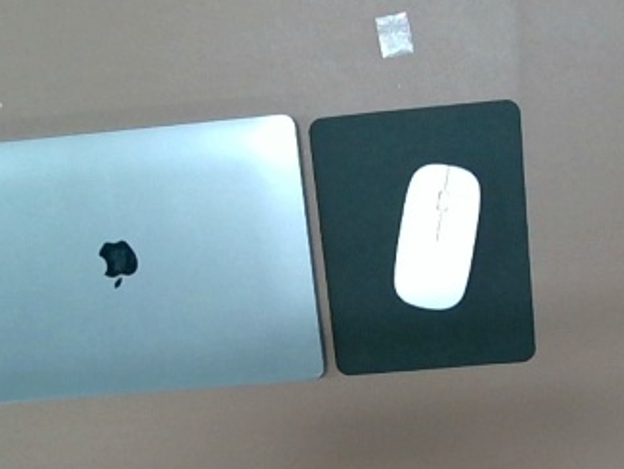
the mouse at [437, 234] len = 11.5 cm
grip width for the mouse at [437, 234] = 5.9 cm
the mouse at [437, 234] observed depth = 58.5 cm
